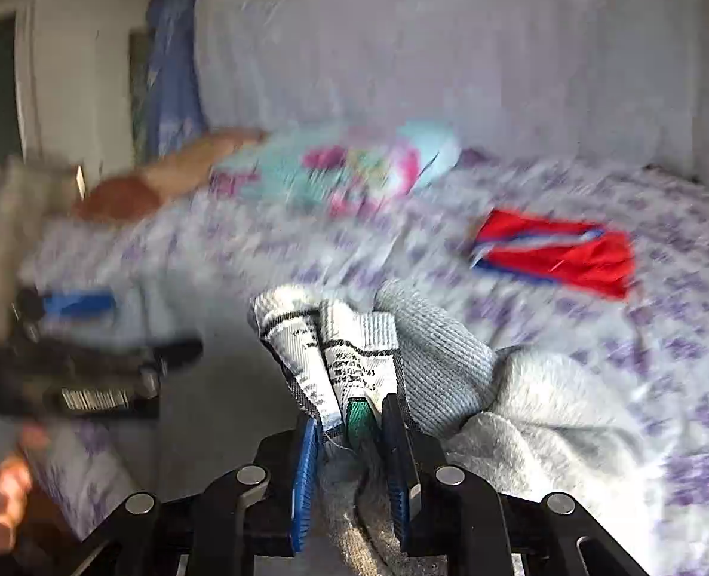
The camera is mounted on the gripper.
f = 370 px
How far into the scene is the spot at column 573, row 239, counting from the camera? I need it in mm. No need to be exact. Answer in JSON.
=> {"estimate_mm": 442}
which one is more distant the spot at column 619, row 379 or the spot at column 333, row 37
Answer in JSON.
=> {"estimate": "spot at column 333, row 37"}
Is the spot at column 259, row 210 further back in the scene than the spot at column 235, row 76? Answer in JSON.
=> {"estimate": false}
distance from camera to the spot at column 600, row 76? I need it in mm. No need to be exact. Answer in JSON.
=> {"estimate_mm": 563}
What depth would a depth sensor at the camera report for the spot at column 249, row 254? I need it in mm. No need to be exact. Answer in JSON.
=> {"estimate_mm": 504}
